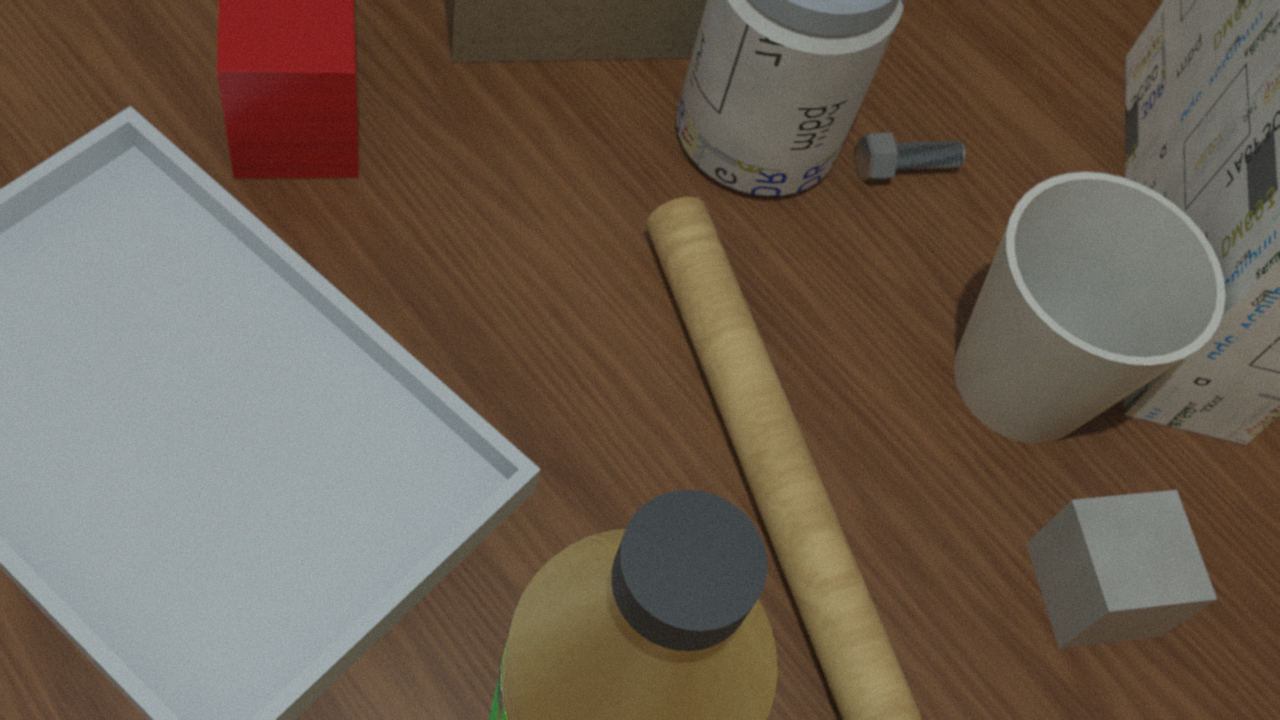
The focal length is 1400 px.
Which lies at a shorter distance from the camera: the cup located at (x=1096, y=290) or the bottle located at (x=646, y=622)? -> the bottle
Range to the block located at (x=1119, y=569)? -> around 19.1 in
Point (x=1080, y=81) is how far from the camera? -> around 25.8 in
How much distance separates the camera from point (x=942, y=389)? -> around 22.0 in
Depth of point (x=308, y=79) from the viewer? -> around 20.1 in
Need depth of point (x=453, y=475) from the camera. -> around 19.9 in
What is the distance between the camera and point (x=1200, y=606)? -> around 19.3 in
